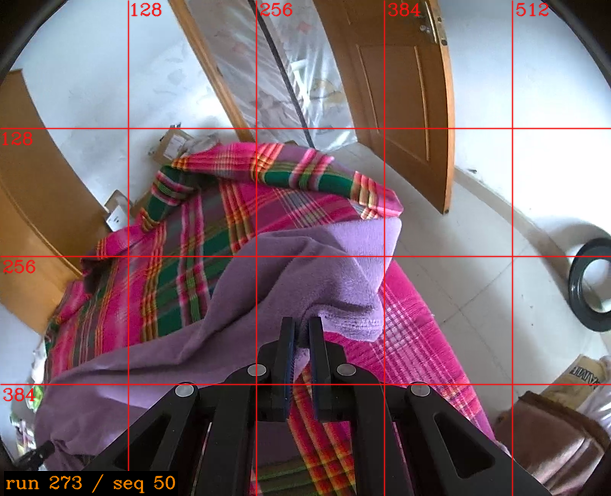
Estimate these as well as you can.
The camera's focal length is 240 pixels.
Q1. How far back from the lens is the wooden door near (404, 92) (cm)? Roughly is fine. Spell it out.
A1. Eighty-six centimetres.

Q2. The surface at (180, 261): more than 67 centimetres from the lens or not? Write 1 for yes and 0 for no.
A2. 0

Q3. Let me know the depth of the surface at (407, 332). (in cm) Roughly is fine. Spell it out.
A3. Fifteen centimetres.

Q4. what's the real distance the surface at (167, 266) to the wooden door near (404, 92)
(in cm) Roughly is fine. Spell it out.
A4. One hundred twenty-three centimetres.

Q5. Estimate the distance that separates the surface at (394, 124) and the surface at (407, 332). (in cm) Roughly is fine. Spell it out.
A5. One hundred thirty-nine centimetres.

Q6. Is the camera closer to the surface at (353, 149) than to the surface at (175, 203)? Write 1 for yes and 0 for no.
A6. 0

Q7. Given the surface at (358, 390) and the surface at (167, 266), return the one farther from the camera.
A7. The surface at (167, 266).

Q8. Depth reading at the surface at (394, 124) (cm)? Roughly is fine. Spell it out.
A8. One hundred fourteen centimetres.

